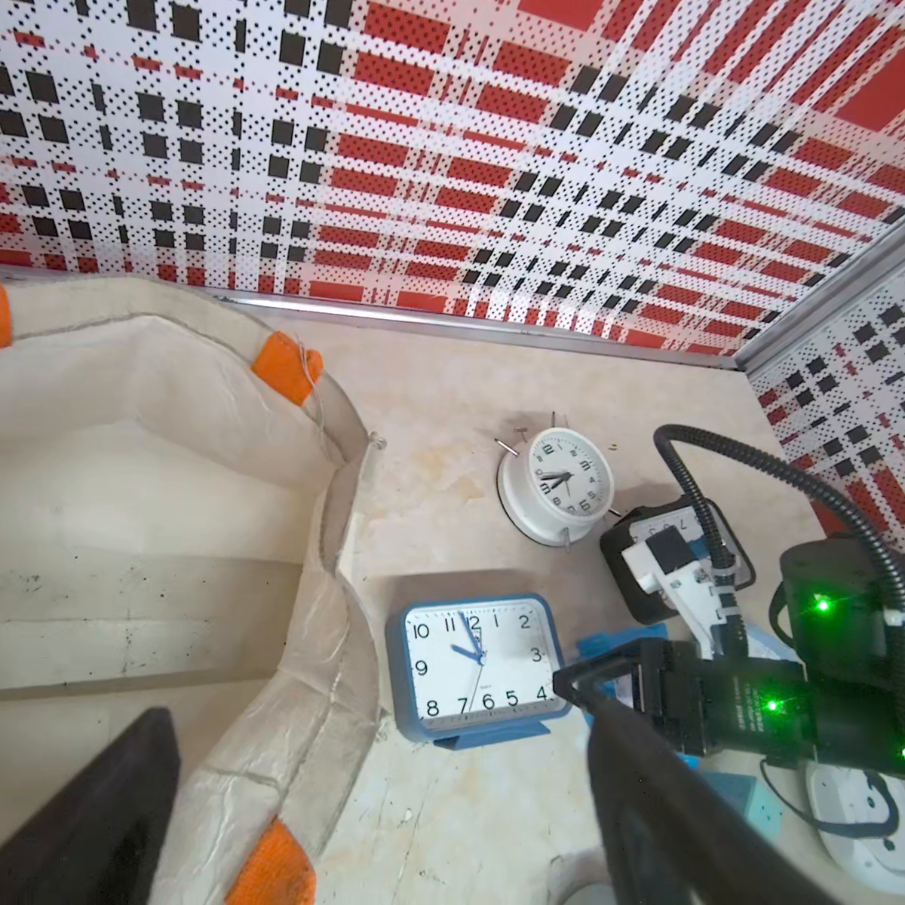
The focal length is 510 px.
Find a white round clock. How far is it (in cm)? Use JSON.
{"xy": [553, 482], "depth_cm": 52.6}
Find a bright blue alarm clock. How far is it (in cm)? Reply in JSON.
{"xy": [473, 651], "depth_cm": 43.0}
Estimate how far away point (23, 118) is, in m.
0.423
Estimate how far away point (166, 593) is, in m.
0.413
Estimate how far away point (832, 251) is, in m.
0.668
